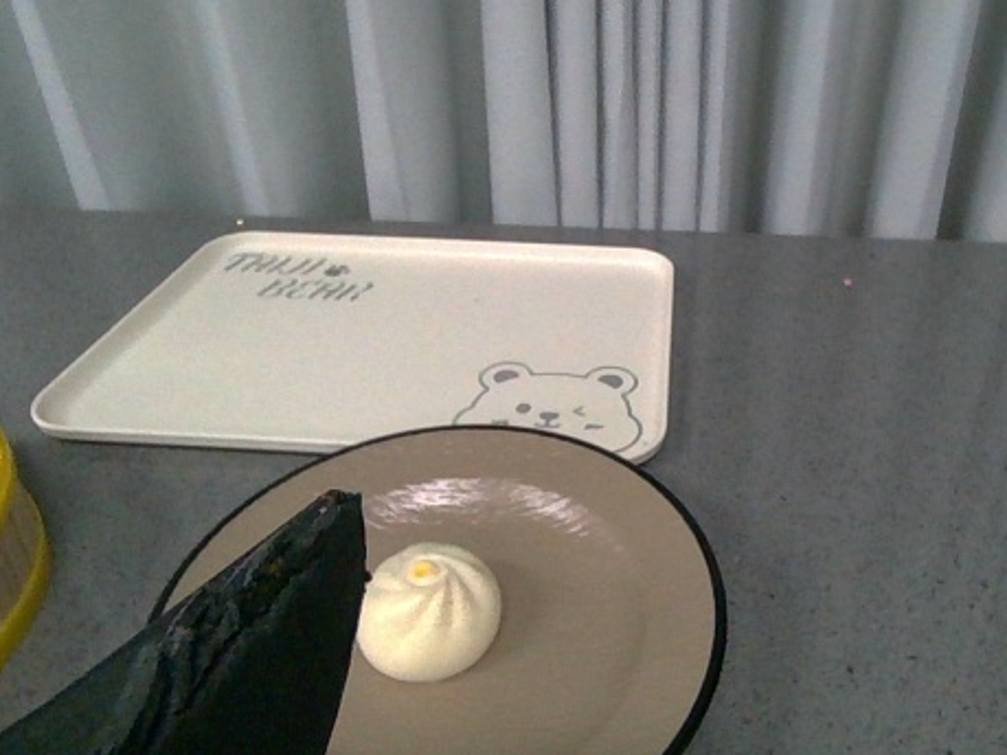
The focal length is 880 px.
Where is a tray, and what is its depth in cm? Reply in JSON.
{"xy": [286, 341], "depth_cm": 58.5}
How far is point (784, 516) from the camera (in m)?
0.445
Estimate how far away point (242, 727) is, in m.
0.075
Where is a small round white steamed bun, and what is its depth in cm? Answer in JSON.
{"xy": [433, 609], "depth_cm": 33.4}
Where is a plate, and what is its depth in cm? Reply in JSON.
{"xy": [538, 742], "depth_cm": 32.3}
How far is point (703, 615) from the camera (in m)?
0.344
